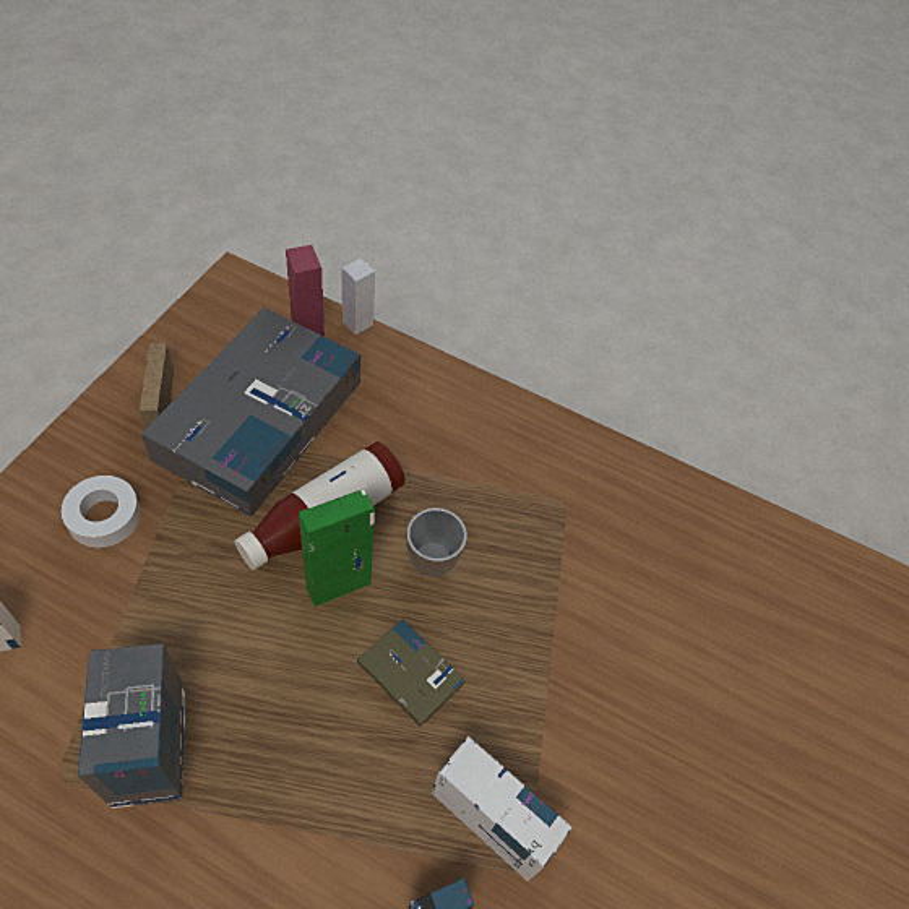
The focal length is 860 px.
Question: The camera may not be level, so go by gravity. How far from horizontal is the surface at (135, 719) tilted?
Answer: About 0 deg

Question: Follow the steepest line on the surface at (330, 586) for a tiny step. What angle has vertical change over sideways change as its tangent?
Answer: About 90 deg

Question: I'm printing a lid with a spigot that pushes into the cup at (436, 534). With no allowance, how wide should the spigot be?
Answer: About 4.6 cm

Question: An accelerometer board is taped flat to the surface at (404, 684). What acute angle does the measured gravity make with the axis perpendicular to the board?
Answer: About 0 deg

